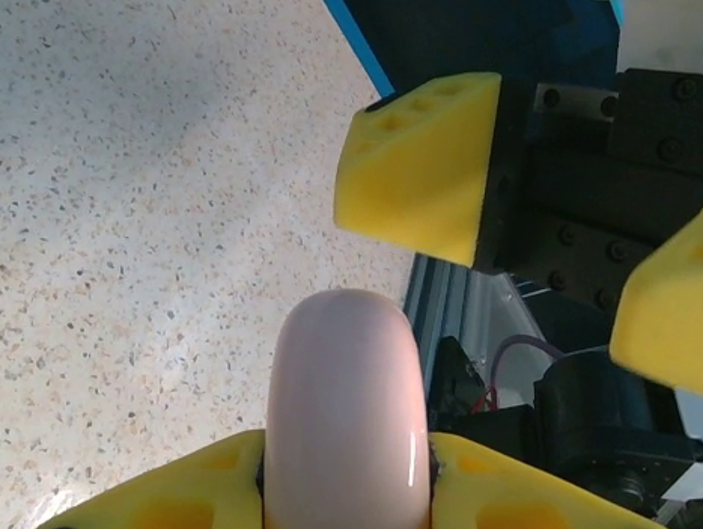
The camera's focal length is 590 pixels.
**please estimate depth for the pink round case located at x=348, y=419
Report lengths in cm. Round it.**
7 centimetres.

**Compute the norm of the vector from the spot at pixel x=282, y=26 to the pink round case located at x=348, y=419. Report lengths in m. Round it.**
That's roughly 0.39 metres.

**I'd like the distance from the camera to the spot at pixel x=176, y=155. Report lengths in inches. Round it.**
Estimated at 11 inches.

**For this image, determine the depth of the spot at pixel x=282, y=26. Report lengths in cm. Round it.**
It's 41 centimetres away.

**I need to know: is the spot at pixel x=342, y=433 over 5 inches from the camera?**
nope

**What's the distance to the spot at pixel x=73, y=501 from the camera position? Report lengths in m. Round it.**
0.19 metres.

